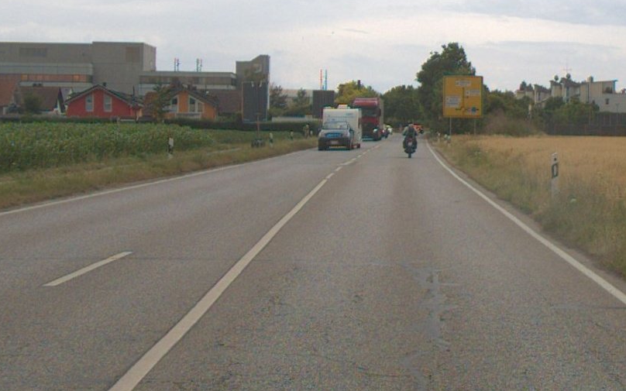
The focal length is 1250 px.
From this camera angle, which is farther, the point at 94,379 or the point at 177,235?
the point at 177,235

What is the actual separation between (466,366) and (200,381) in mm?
1714

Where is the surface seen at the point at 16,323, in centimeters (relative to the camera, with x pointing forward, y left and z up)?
(980, 224, -92)

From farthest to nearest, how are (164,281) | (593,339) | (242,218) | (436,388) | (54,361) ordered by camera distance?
(242,218) → (164,281) → (593,339) → (54,361) → (436,388)

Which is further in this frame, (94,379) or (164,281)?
(164,281)

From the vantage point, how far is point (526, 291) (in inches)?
465

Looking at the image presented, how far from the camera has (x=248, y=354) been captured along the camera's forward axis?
336 inches

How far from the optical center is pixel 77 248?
15574 millimetres

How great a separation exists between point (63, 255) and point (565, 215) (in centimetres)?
780

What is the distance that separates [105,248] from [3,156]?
28454 mm

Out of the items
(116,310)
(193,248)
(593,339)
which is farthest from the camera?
(193,248)

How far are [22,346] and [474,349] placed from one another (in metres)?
3.08

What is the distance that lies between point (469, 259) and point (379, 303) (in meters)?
3.83

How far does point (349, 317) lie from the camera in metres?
10.1

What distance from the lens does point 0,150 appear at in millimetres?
42310

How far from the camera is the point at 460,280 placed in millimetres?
12572

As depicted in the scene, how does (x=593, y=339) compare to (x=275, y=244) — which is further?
(x=275, y=244)

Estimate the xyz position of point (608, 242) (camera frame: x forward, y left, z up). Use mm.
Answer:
(15734, -3757, -578)

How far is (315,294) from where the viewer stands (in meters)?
11.4

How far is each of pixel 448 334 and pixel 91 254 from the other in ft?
21.6

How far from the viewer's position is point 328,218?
2029cm

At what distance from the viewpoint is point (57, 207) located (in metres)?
23.8

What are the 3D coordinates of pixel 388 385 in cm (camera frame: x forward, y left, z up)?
(747, -45, -107)
